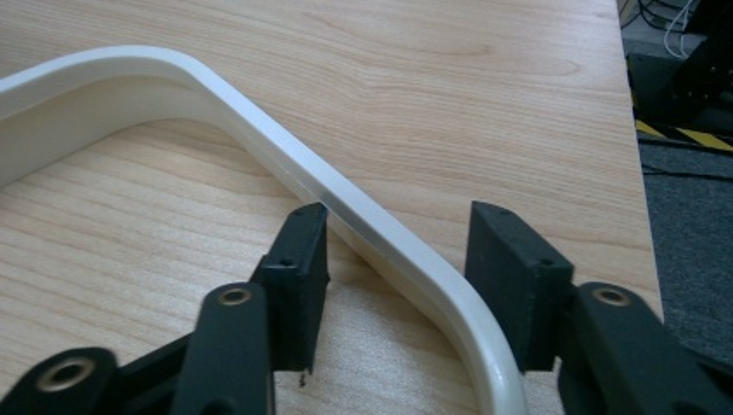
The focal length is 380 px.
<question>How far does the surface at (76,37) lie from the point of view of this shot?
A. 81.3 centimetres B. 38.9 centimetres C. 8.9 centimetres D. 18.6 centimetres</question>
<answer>D</answer>
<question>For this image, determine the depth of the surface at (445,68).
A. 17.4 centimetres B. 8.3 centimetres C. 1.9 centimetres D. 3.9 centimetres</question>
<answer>A</answer>
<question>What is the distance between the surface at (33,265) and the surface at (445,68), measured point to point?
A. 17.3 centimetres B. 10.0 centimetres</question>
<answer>A</answer>
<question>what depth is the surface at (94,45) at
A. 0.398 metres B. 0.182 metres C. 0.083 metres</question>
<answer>B</answer>
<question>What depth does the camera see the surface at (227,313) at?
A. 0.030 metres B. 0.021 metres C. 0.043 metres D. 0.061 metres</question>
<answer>D</answer>
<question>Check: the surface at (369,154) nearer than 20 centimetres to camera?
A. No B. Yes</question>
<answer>B</answer>
